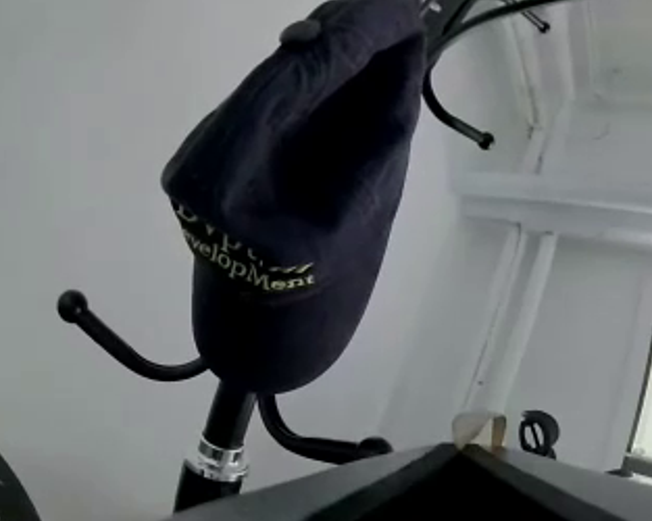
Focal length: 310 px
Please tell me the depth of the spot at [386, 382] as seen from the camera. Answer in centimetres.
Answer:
About 143.7 cm.
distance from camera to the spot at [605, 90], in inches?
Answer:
About 55.3 in.
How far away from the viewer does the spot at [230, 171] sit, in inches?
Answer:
About 4.7 in.
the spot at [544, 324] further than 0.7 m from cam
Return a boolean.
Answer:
True
